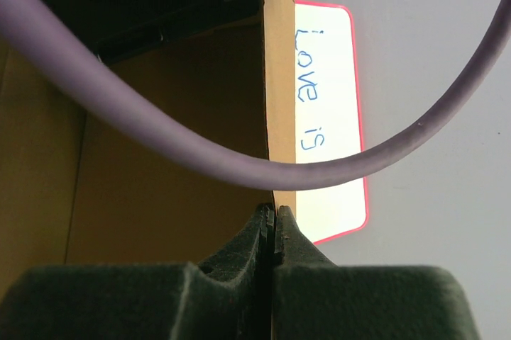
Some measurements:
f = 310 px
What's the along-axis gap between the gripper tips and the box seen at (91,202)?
41 mm

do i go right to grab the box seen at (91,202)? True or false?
false

